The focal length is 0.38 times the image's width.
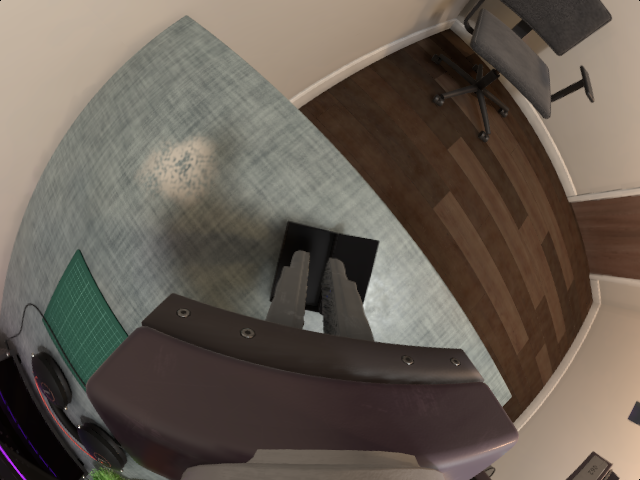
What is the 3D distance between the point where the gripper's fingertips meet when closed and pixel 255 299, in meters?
0.093

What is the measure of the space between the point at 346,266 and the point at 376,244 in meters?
0.037

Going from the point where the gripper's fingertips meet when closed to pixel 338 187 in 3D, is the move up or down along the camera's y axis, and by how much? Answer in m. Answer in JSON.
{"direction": "up", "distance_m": 0.077}

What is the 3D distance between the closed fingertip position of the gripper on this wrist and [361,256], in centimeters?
4.0

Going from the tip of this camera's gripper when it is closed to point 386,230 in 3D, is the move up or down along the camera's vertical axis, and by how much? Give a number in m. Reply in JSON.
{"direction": "up", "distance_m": 0.033}

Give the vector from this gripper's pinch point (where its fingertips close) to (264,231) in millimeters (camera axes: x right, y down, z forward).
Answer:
(-53, -31, 54)

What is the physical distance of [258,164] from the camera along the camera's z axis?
0.237 m

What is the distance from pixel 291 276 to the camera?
0.434ft

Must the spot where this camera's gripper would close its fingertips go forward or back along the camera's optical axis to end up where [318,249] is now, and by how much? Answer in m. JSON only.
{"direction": "forward", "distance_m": 0.058}

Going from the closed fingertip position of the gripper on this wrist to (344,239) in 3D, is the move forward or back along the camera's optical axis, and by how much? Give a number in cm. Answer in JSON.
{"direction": "forward", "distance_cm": 3.4}

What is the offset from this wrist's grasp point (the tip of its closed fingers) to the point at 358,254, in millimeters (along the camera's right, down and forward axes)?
(35, -10, 15)

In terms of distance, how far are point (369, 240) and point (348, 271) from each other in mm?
33

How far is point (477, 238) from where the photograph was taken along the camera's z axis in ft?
3.366

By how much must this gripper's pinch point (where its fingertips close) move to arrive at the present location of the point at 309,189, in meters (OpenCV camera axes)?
(-0.007, -0.074, 0.057)

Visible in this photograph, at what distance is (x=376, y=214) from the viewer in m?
0.247

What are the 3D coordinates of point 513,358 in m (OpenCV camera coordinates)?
(1.265, 0.775, 1.076)

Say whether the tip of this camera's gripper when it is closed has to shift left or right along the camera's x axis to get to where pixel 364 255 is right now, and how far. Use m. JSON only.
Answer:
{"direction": "right", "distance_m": 0.040}

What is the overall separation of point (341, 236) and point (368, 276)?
2.05 inches

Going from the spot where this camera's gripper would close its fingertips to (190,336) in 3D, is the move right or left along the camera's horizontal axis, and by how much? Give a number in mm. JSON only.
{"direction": "left", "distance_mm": 31}

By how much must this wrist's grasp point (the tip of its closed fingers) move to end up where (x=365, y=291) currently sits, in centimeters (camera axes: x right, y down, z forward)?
(3.9, 1.8, 0.0)
